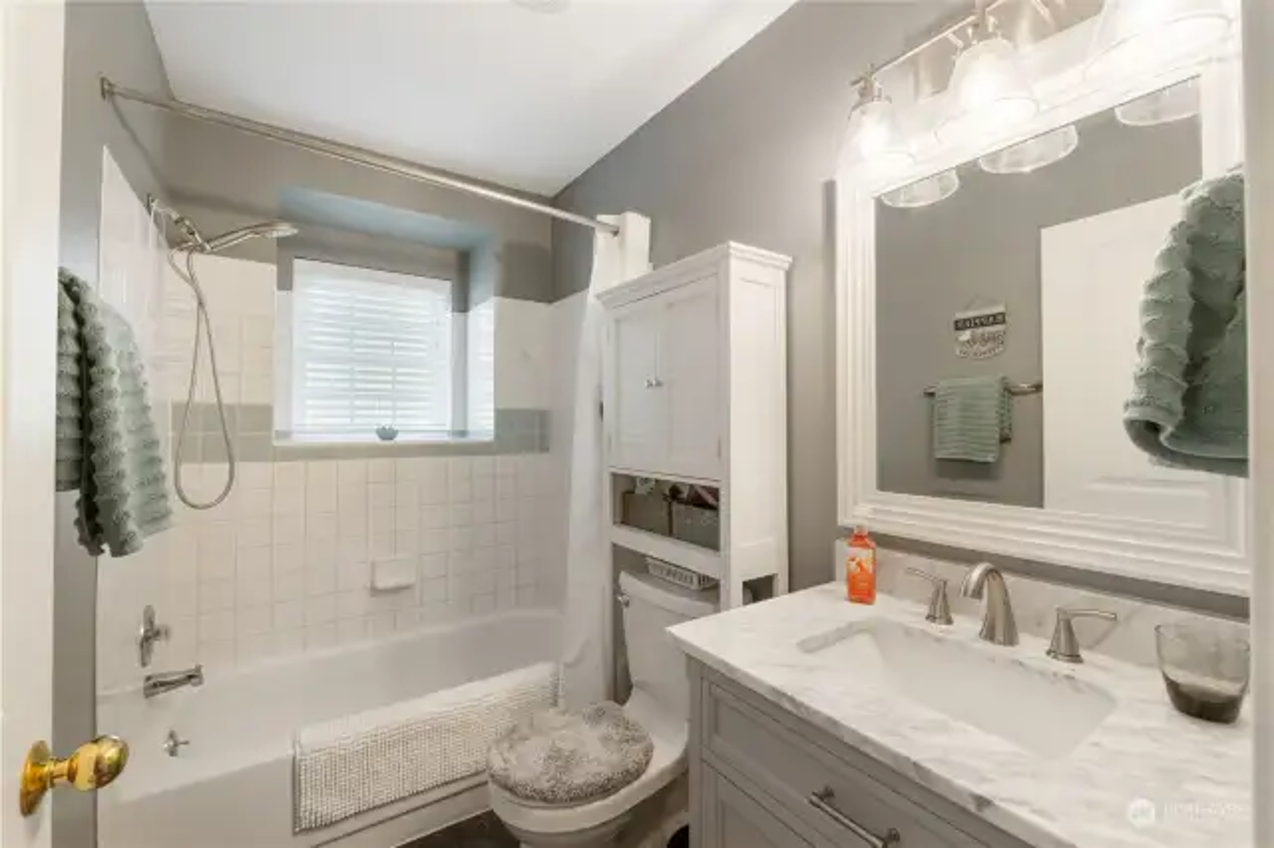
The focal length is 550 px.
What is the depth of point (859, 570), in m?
1.226
